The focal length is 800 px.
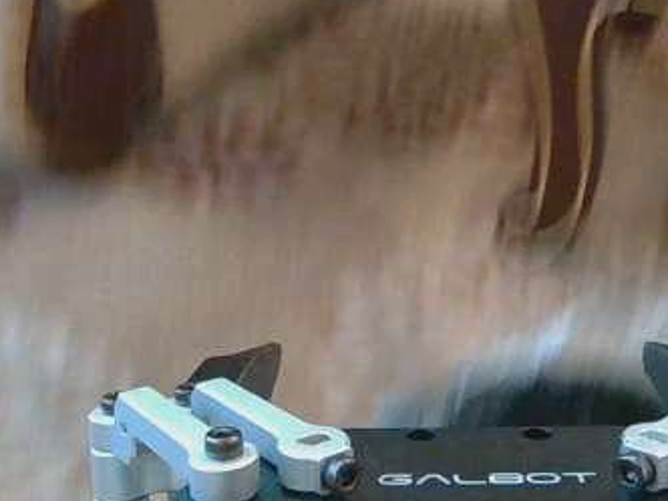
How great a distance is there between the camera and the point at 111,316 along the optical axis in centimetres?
79.0

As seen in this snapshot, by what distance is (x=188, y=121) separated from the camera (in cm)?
108.6

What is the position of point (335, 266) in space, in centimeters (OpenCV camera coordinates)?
(0.3, 1.6, 86.4)

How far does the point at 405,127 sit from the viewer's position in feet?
3.679

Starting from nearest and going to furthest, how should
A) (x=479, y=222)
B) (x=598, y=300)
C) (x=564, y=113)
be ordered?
(x=564, y=113)
(x=598, y=300)
(x=479, y=222)

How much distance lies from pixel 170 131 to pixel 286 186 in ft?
0.618

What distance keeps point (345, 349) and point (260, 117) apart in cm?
45.4

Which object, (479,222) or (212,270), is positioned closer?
(212,270)

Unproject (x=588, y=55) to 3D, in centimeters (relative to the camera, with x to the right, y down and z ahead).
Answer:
(24.3, -18.7, 72.6)

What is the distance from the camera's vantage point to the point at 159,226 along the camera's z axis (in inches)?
35.54

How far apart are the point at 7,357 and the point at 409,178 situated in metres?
0.507

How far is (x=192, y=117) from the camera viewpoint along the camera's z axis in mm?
1092

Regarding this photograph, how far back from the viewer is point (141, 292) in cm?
81.8

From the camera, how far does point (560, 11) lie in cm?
70.6

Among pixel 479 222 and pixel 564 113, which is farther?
pixel 479 222

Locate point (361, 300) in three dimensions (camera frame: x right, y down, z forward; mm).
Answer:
(29, 50, 821)

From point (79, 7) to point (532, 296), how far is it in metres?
0.552

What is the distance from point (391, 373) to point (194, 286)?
0.224 metres

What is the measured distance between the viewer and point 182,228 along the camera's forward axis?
0.903 m

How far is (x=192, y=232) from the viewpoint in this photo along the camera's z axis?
89.8 centimetres

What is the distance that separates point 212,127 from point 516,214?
423 millimetres

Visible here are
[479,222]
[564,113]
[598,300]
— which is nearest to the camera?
[564,113]
